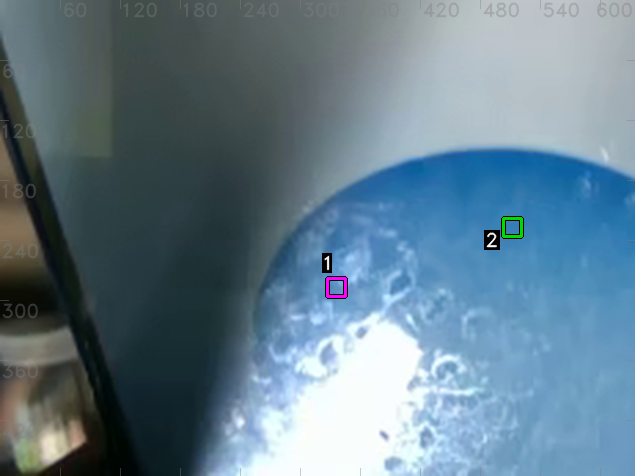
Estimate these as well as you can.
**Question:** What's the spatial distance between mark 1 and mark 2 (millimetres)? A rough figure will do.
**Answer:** 16 mm

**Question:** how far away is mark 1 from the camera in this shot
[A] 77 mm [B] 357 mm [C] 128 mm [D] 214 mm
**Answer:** A

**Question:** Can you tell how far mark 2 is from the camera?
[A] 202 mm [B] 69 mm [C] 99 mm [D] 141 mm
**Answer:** B

